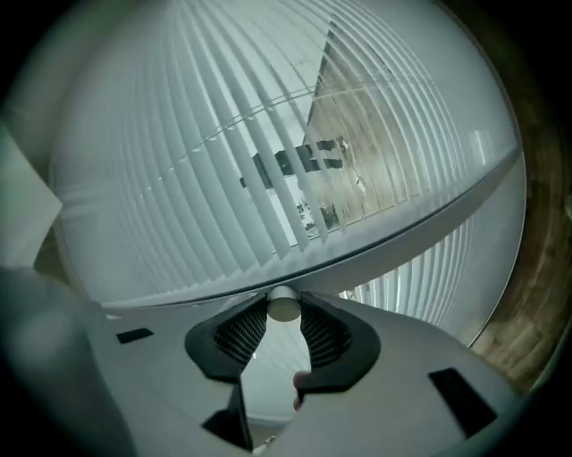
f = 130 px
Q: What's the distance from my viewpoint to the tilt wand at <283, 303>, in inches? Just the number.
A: 4.2
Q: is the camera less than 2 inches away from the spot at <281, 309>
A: No
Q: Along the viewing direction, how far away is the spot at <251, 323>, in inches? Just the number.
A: 3.4
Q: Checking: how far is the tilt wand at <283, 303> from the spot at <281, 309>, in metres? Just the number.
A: 0.006
